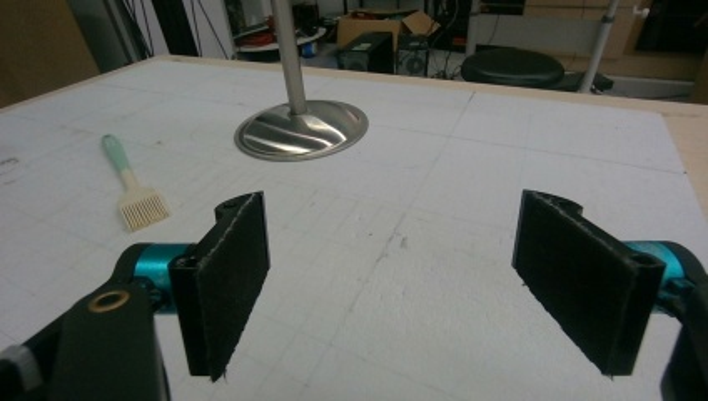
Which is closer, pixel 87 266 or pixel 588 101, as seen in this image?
pixel 87 266

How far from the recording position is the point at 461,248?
0.242 m

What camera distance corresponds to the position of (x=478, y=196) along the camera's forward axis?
285 millimetres

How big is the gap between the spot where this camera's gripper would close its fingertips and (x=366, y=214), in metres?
0.165

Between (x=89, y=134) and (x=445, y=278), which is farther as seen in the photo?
(x=89, y=134)

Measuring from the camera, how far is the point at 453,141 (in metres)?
0.359

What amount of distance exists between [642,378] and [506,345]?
0.059 m

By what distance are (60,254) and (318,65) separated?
2776mm

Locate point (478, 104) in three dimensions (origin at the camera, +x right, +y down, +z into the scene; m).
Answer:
(0.148, -0.114, 0.426)

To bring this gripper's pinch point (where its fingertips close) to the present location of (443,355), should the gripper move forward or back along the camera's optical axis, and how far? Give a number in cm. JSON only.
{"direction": "forward", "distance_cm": 7.2}

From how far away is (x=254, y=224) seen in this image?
0.302 ft

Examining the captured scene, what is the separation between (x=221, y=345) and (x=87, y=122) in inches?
20.45

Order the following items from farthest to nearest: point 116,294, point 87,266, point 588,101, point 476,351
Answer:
point 588,101, point 87,266, point 476,351, point 116,294

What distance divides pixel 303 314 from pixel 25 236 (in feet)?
0.802

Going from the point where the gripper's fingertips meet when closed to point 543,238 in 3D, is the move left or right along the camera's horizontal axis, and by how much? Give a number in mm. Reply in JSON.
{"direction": "right", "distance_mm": 38}

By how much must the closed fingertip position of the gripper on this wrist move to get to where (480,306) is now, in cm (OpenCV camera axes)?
(6.3, 5.2, 9.3)

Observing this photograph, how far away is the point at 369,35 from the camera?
1.946 metres

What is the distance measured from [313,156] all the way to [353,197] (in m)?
0.078

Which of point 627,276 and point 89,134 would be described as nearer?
point 627,276

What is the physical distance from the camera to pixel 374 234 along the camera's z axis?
10.17 inches

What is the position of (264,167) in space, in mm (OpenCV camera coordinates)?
(-83, -31, 343)

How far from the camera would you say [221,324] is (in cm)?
7.3

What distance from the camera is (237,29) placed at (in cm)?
295.6

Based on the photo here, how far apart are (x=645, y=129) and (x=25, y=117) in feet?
2.441

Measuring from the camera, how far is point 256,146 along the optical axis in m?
0.370

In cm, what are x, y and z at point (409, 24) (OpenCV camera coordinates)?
(41.9, -129.8, 264.9)

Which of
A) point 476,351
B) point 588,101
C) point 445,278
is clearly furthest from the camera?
point 588,101
